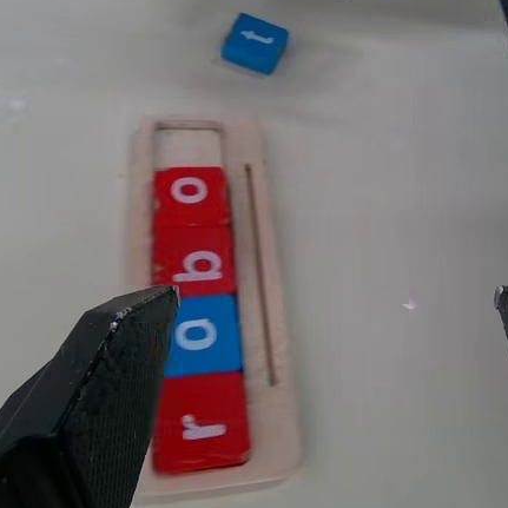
> Is the blue block at (255,45) less broad than 0.01 m?
[A] No
[B] Yes
A
> left or right: which way must the wooden tray at (166,142) shift to be centred horizontally in the frame?
[A] right
[B] left
A
> Is the blue block at (255,45) found to the left or right of the wooden tray at (166,142) in this wrist-cam image?
[A] right
[B] left
A
> If the wooden tray at (166,142) is your reference, is the blue block at (255,45) up or down in this image?
[A] up
[B] down
A
